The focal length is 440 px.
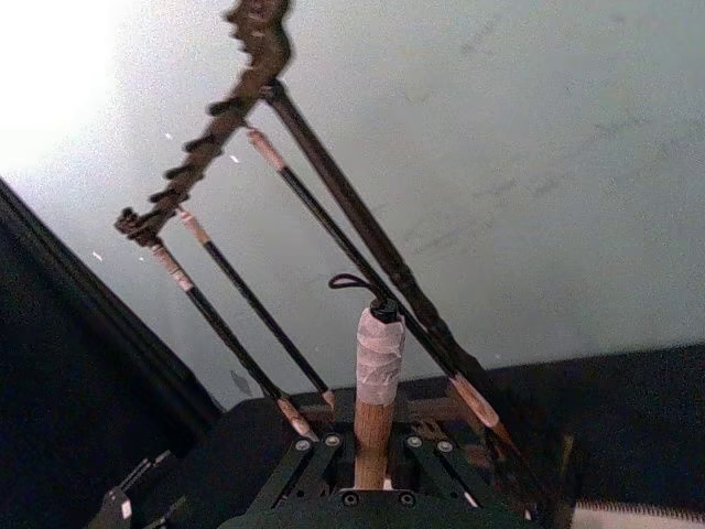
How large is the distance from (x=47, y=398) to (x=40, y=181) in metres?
0.465

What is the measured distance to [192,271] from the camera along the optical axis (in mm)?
752

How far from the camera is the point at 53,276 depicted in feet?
3.283

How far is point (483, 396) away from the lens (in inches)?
9.99

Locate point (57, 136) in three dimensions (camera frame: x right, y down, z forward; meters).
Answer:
(-0.499, -0.220, 0.734)

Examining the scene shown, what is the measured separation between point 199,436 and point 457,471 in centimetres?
107.2

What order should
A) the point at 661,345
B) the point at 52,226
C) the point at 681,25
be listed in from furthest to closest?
the point at 52,226 → the point at 661,345 → the point at 681,25

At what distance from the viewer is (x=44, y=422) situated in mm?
915

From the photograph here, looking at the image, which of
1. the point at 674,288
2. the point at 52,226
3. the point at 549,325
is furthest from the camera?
the point at 52,226

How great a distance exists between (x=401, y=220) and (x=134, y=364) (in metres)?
0.861

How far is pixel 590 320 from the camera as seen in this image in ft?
1.255

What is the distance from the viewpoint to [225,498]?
0.630 m

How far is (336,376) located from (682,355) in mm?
464

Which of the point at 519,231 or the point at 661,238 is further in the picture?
the point at 519,231

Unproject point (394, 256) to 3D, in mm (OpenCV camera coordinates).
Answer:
(25, -5, 244)

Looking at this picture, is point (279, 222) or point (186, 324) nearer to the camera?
point (279, 222)

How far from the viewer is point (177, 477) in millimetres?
833

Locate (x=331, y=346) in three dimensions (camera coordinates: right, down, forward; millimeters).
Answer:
(-28, 121, 645)

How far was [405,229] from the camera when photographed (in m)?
0.440

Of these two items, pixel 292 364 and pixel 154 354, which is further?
pixel 154 354

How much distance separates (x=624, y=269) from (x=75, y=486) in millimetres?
1087

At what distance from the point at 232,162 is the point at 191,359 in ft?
2.119

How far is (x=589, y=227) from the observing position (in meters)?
0.337
